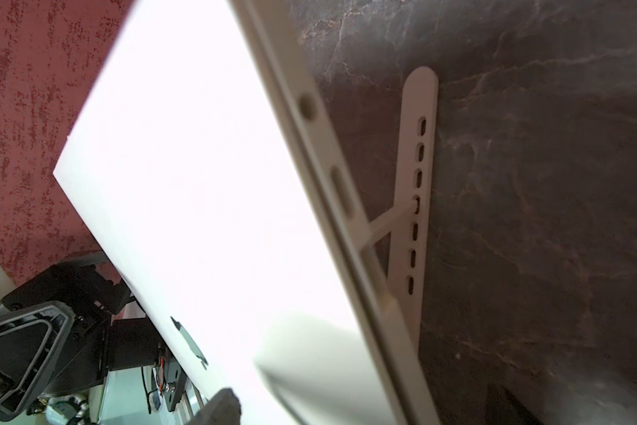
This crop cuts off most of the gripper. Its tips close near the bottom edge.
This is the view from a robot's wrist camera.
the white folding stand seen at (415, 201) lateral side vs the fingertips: right
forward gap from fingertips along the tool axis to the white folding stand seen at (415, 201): 0.103 meters
